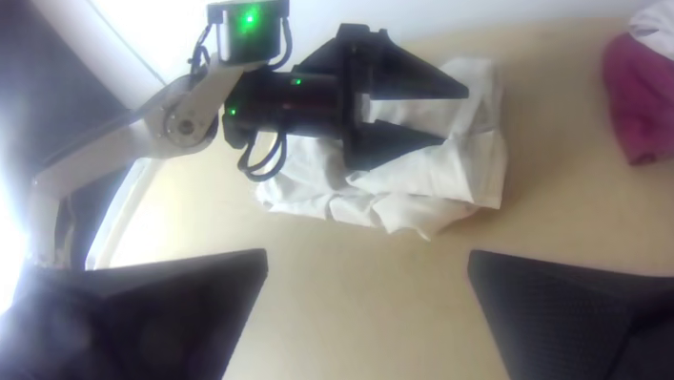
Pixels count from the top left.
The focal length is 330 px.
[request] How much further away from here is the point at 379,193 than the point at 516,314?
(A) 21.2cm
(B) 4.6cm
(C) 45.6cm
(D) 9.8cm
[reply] (A) 21.2cm
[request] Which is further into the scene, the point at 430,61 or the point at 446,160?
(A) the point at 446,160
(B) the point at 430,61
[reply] (B) the point at 430,61
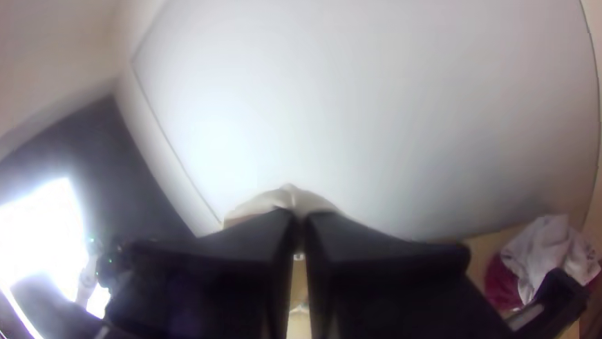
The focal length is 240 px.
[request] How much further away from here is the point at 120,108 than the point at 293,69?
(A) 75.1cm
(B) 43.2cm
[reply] (A) 75.1cm
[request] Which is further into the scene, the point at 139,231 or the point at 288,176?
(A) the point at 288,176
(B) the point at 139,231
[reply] (B) the point at 139,231
